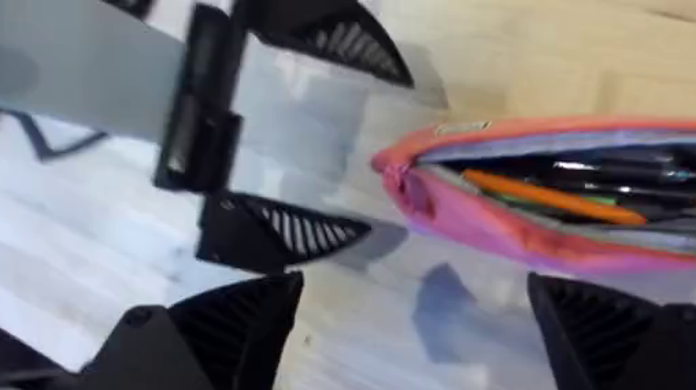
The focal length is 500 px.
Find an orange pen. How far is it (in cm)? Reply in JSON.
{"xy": [555, 196], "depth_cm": 30.3}
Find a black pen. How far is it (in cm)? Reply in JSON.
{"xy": [624, 173], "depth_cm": 29.9}
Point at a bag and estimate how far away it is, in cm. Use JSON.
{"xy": [582, 205], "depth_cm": 30.1}
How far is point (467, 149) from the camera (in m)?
0.273
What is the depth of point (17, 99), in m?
0.210
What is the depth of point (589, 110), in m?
0.347
